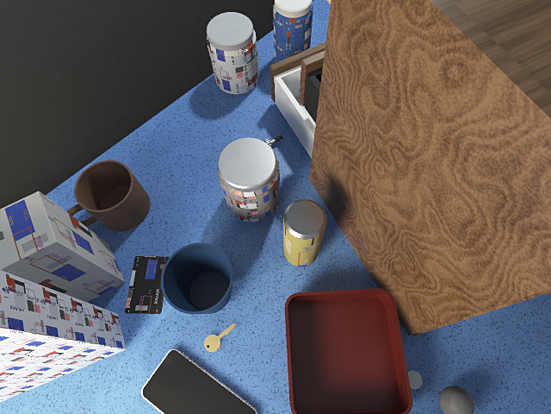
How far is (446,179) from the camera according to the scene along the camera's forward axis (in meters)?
0.294

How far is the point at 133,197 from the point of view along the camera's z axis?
55.4 cm

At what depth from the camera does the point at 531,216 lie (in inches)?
9.16

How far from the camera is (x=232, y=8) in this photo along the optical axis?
0.895 meters

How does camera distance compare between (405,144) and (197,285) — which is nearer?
(405,144)

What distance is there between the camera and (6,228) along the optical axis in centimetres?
40.3

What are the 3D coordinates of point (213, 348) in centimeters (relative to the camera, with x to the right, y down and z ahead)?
(-8.7, 19.6, 52.0)

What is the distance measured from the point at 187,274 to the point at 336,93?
31.9 centimetres

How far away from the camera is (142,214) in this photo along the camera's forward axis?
23.40 inches

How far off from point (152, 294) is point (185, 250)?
11.4 cm

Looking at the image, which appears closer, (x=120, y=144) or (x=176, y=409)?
(x=176, y=409)

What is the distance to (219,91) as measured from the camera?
712 mm

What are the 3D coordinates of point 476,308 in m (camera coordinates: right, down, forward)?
(0.180, 0.090, 0.336)

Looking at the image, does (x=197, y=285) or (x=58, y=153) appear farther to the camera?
(x=58, y=153)

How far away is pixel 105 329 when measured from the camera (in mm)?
483

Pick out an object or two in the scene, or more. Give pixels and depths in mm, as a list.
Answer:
- tray (345, 354): 514 mm
- key (216, 340): 525 mm

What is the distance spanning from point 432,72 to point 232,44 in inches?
16.65

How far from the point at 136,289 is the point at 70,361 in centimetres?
12.6
